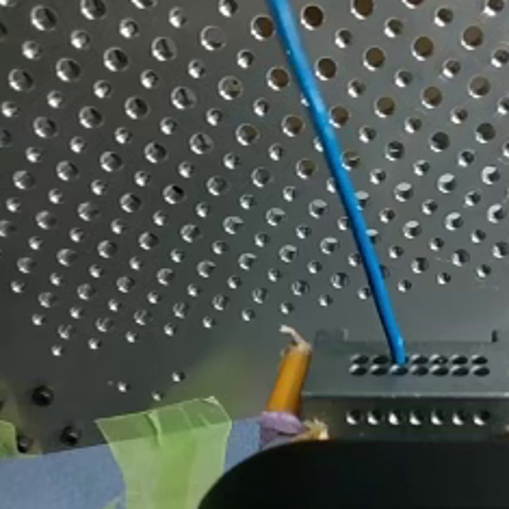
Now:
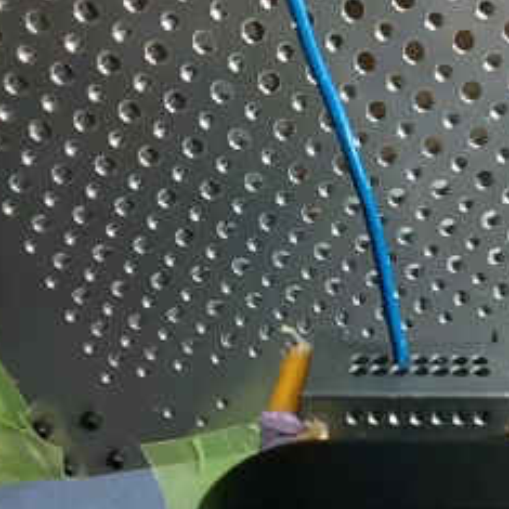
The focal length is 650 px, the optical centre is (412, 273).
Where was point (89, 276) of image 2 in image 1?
[35, 243]
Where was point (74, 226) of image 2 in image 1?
[17, 190]
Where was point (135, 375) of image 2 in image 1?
[86, 348]
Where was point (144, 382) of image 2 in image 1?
[96, 354]
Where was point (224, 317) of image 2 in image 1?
[176, 286]
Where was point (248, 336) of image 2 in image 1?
[202, 306]
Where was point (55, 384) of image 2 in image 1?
[4, 357]
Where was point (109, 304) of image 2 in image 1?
[56, 273]
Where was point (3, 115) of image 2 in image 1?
out of view
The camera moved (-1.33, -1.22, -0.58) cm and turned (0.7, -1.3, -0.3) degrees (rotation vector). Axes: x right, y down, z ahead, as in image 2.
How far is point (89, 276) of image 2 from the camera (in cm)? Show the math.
Same point in image 1: (35, 243)
Lens distortion: small
With the camera's turn undone = (35, 243) rotated by (-0.7, 1.3, 0.3) degrees = (55, 249)
Shift in x = 55 - 89 = -34 px
Pixels from centre = 55 - 412 = -357 px
Depth = (focal length * move right - pixels from centre * move ahead) / shift = (650 * (-1.33) - (-357) * (-0.58)) / (-34) = (-864.5 - 207.06) / (-34) = -1071.56 / (-34) = 31.5 cm
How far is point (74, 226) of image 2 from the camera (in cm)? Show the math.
Same point in image 1: (17, 190)
Lens distortion: small
With the camera's turn undone = (17, 190) rotated by (-0.7, 1.3, 0.3) degrees = (38, 197)
Shift in x = 38 - 74 = -36 px
Pixels from centre = 38 - 412 = -374 px
Depth = (focal length * move right - pixels from centre * move ahead) / shift = (650 * (-1.33) - (-374) * (-0.58)) / (-36) = (-864.5 - 216.92) / (-36) = -1081.42 / (-36) = 30.0 cm
